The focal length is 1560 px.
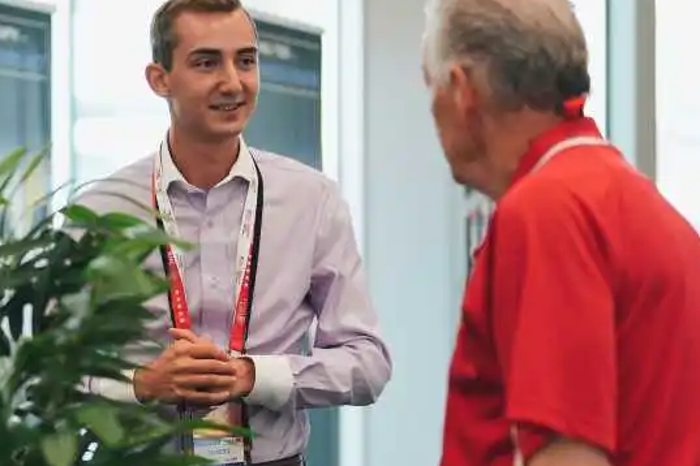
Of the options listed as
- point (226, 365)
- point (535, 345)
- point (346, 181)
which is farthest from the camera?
point (346, 181)

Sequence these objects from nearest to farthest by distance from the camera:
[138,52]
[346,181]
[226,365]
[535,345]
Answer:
[535,345] < [226,365] < [346,181] < [138,52]

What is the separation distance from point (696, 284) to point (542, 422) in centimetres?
26

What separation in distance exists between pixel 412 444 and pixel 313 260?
2.46 metres

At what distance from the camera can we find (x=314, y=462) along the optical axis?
519cm

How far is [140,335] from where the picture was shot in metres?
1.75

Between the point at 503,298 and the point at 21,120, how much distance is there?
2780 millimetres

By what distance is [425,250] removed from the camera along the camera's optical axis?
5306 mm

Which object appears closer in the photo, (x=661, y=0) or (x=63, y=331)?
(x=63, y=331)

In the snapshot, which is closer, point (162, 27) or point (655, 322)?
point (655, 322)

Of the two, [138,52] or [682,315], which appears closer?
[682,315]

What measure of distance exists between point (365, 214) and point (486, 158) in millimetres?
3483

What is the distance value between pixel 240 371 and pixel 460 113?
1023 mm

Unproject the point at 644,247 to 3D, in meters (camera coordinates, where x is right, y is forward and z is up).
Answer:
(0.31, 1.67, -0.02)

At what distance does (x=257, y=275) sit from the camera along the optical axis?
2.89 meters

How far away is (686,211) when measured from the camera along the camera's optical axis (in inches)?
233

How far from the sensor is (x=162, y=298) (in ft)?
9.29

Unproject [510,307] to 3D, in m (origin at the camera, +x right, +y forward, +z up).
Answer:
(0.17, 1.66, -0.08)

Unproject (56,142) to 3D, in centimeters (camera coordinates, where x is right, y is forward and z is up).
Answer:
(-123, 648, 38)

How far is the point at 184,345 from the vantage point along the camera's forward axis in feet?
8.45

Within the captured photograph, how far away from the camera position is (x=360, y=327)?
2.92 metres

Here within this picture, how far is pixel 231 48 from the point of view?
287 cm

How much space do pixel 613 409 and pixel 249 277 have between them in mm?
1330
